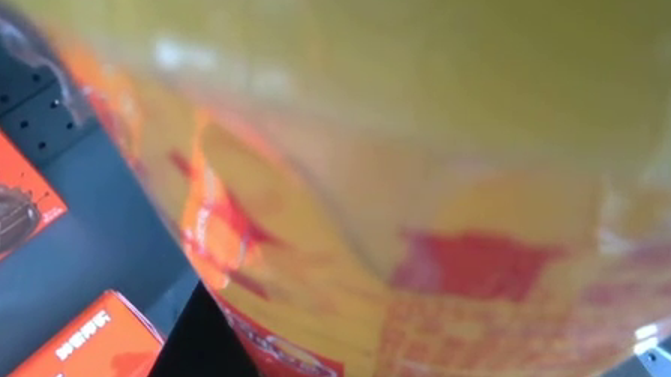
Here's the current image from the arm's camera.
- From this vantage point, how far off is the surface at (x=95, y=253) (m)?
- Depth: 0.324 m.
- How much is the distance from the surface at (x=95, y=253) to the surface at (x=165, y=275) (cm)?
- Around 5.2 cm, point to point.
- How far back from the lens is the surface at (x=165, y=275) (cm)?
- Close to 31.6 cm.
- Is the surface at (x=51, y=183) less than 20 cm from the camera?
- No
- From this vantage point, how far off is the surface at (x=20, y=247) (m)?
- I'd say 0.328 m.
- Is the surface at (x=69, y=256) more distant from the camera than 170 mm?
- Yes
